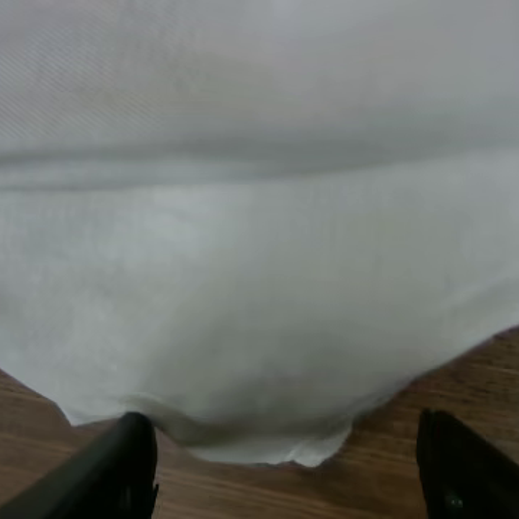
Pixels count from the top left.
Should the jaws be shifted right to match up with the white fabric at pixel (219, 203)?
no

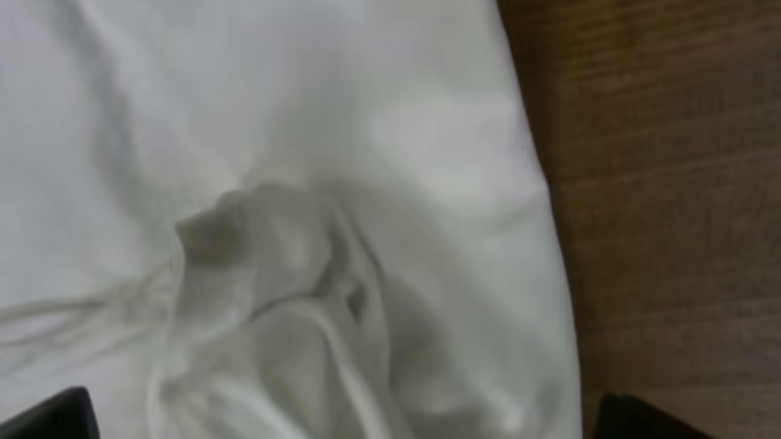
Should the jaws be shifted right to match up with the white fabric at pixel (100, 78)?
no

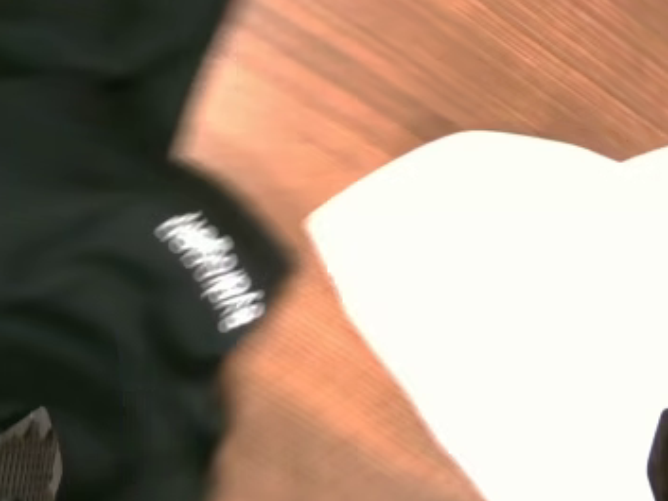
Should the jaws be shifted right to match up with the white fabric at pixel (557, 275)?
yes

